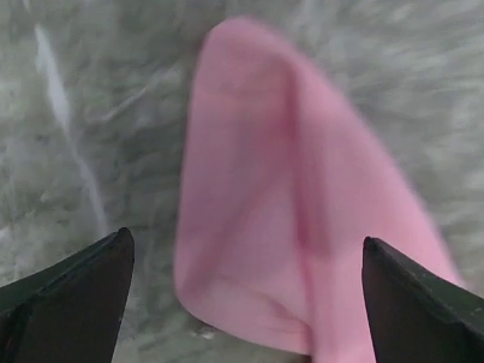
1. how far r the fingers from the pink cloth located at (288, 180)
Approximately 5.0 cm
